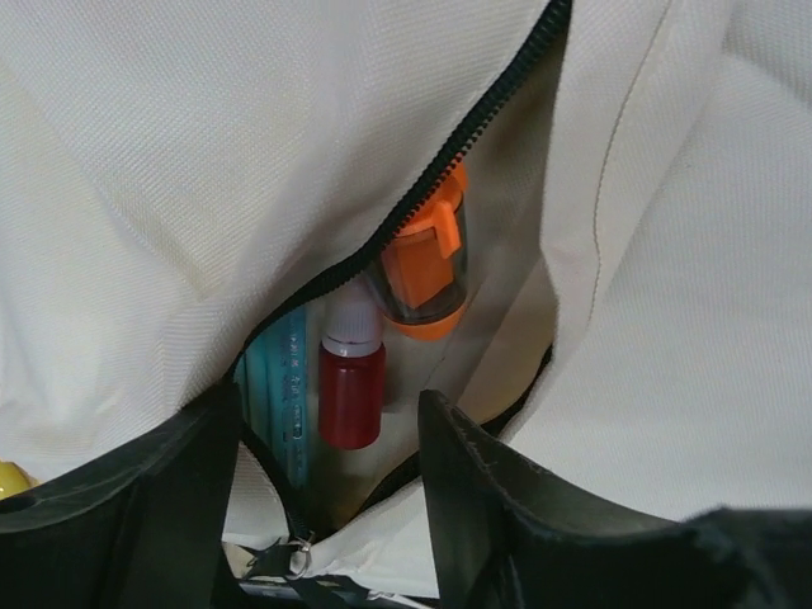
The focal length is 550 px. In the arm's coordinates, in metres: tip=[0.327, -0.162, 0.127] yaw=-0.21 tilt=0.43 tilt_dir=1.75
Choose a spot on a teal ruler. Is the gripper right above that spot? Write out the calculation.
Teal ruler: pixel (282, 381)
Spot straight below the gripper: (338, 372)
Error right in the picture ≈ -0.018 m
Error up in the picture ≈ -0.007 m
Picture right, in the arm's axes = (cos(yaw), sin(yaw)) = (cos(-0.21), sin(-0.21)) = (0.978, -0.208)
Picture up, in the arm's axes = (-sin(yaw), cos(yaw)) = (0.208, 0.978)
Move = error right · picture right + error up · picture up = -0.018 · (0.978, -0.208) + (-0.007) · (0.208, 0.978) = (-0.019, -0.003) m
New position = tip + move = (0.327, -0.162) + (-0.019, -0.003) = (0.308, -0.165) m
Length of the move = √((-0.019)² + (-0.003)²) = 0.019 m
Lined up (within 0.02 m)? 0.019 < 0.02, so yes
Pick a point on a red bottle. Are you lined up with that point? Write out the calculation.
Red bottle: pixel (352, 392)
Spot straight below the gripper: (338, 372)
Error right in the picture ≈ 0.004 m
Error up in the picture ≈ -0.006 m
Picture right, in the arm's axes = (cos(yaw), sin(yaw)) = (cos(-0.21), sin(-0.21)) = (0.978, -0.208)
Picture up, in the arm's axes = (-sin(yaw), cos(yaw)) = (0.208, 0.978)
Move = error right · picture right + error up · picture up = 0.004 · (0.978, -0.208) + (-0.006) · (0.208, 0.978) = (0.003, -0.007) m
New position = tip + move = (0.327, -0.162) + (0.003, -0.007) = (0.330, -0.169) m
Length of the move = √(0.003² + (-0.007)²) = 0.008 m
Lined up (within 0.02 m)? 0.008 < 0.02, so yes
